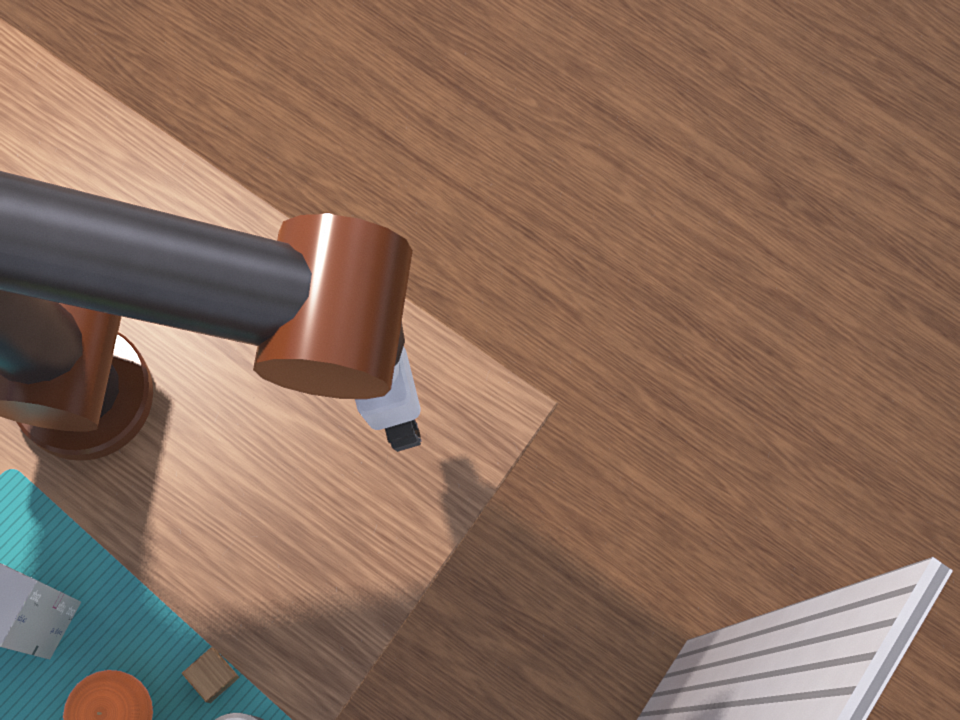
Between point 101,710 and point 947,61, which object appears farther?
point 947,61

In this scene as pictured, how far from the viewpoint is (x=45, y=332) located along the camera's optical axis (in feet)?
3.711

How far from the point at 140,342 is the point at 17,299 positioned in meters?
0.331

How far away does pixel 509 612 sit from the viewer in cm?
207.0

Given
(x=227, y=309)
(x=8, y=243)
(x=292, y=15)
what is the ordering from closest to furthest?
(x=8, y=243), (x=227, y=309), (x=292, y=15)

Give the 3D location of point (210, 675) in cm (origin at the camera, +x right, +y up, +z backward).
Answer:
(-25.4, -29.8, -127.8)

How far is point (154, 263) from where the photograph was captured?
939 millimetres

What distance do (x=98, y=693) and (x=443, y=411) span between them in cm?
43.3

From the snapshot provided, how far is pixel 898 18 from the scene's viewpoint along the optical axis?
94.67 inches

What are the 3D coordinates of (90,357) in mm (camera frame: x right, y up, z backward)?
(-350, 2, -1215)

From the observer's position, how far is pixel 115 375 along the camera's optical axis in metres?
1.336

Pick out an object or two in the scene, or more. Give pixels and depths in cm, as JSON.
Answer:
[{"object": "cube", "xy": [210, 675], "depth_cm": 127.8}]

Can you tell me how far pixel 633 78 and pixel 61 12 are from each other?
38.55 inches

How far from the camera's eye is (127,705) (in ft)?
4.050

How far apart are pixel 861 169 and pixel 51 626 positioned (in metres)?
1.600

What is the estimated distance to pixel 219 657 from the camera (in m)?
1.283

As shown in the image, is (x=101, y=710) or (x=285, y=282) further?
(x=101, y=710)

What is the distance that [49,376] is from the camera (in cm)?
118.2
